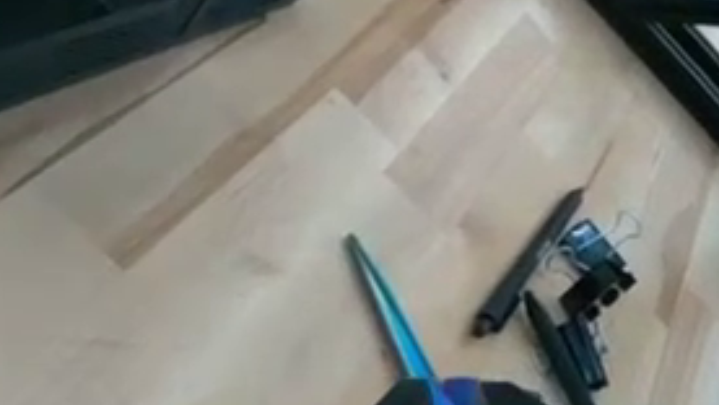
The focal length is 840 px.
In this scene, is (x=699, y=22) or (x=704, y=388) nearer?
(x=704, y=388)

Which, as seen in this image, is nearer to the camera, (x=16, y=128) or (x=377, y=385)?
(x=16, y=128)

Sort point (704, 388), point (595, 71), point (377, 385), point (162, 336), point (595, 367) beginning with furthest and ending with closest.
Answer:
1. point (595, 71)
2. point (704, 388)
3. point (595, 367)
4. point (377, 385)
5. point (162, 336)

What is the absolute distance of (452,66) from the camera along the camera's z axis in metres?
0.47

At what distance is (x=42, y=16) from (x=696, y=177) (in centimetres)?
43.6

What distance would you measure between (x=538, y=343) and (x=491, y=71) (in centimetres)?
17.3

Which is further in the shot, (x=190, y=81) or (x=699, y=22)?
(x=699, y=22)

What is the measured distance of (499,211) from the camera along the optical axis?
42.8cm

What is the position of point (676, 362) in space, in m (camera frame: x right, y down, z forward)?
(0.173, 0.088, 0.449)

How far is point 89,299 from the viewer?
0.907 feet

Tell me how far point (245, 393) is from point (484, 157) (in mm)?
207

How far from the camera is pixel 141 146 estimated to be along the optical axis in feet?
1.05

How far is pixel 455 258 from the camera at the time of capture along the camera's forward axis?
38.9 centimetres

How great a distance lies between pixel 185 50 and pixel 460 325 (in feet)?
0.55

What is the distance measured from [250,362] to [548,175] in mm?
236

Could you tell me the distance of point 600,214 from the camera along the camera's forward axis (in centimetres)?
47.9

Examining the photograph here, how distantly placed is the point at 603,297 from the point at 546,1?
248 mm

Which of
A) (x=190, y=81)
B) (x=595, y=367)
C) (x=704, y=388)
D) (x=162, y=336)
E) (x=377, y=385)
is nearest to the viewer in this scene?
(x=162, y=336)

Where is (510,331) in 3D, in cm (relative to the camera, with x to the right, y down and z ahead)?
(7.0, 6.0, 38.4)

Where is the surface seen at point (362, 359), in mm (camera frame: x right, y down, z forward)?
(1, 62, 327)

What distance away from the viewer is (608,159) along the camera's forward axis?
0.52 meters

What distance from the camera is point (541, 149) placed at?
48.0cm

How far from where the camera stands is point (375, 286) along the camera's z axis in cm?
34.7
